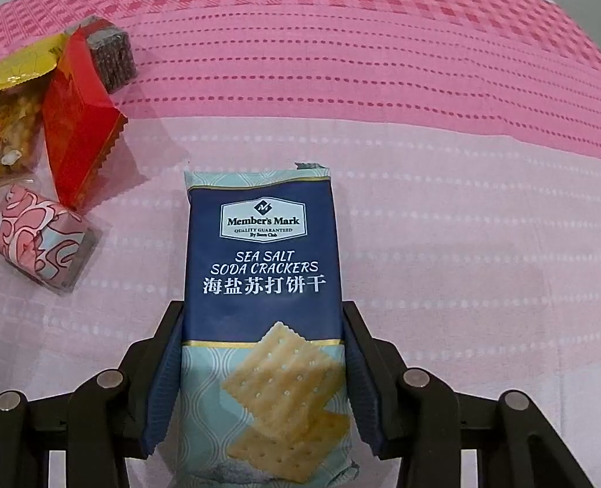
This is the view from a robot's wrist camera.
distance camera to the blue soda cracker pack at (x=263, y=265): 115 mm
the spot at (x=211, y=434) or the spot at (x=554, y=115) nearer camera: The spot at (x=211, y=434)
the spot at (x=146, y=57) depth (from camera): 202 mm
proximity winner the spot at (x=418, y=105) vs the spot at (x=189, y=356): The spot at (x=189, y=356)
